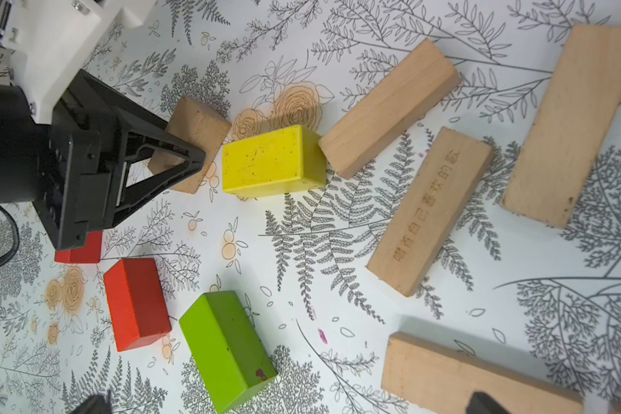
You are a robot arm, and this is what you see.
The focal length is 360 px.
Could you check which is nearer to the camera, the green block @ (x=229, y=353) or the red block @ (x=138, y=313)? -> the green block
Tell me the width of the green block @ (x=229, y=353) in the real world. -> around 4.0 cm
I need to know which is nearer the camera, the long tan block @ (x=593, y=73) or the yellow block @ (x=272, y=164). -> the long tan block
